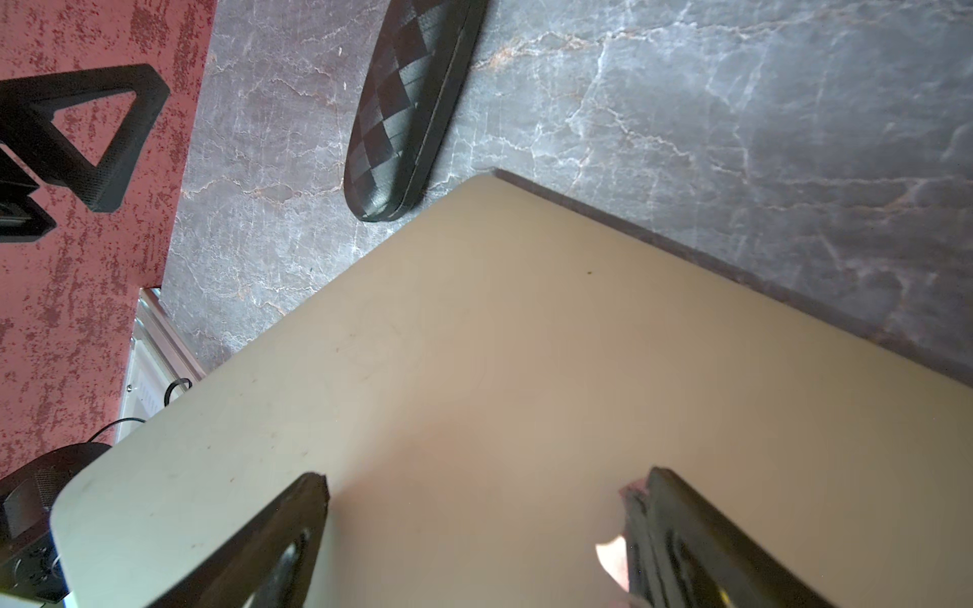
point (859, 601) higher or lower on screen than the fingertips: lower
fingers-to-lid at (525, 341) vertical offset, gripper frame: up: 1.1 cm
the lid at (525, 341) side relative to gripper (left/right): right
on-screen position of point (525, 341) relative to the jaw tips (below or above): above
